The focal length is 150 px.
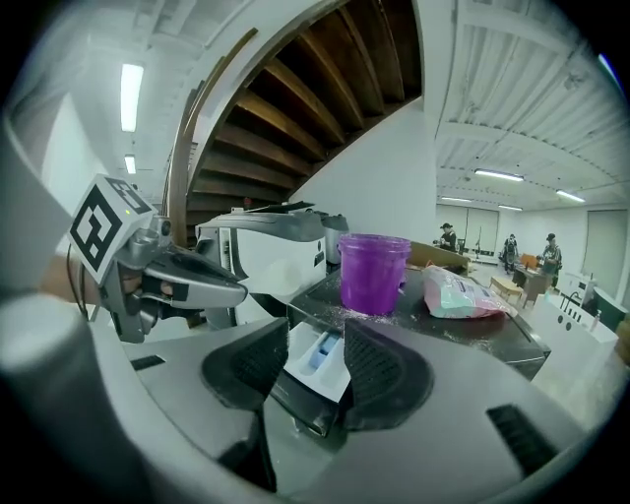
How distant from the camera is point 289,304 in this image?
0.343 meters

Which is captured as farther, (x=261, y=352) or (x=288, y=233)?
(x=288, y=233)

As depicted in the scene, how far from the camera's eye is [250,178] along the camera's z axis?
1.362 m

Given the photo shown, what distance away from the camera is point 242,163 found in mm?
1209

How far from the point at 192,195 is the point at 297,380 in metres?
1.627

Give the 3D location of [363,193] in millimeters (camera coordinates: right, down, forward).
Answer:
(536, -600, 1558)

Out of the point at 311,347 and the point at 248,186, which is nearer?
the point at 311,347

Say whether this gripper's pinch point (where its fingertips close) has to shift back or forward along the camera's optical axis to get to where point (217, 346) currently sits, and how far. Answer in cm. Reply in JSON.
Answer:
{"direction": "back", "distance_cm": 5.7}

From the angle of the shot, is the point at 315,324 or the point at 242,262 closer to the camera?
the point at 315,324

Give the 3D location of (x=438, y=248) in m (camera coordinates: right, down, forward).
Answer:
(0.901, 0.009, 0.907)

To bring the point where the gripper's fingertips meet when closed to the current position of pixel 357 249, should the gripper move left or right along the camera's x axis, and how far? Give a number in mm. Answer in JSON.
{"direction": "right", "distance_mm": 90}

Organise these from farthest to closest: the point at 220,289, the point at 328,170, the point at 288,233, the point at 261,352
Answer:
1. the point at 328,170
2. the point at 288,233
3. the point at 220,289
4. the point at 261,352

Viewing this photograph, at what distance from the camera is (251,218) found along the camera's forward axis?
0.599 metres

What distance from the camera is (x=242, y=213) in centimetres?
66.2

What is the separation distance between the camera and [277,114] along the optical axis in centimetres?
90.6

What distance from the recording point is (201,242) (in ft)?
2.068

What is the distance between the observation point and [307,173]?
5.675 feet

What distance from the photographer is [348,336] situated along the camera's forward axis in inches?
3.78

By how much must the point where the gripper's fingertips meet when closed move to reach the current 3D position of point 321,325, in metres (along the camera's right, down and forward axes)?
(0.019, 0.110, 0.182)

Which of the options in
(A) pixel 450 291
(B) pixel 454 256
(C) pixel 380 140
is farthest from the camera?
(C) pixel 380 140

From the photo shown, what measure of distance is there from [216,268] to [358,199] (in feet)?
5.437

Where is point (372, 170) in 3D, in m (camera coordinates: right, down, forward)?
(0.620, -0.833, 1.455)

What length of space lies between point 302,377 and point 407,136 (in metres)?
1.978

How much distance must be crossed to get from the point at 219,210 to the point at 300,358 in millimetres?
1749

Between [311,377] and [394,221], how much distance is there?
1.612 meters

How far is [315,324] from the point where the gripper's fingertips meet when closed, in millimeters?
232

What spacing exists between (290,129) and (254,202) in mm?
999
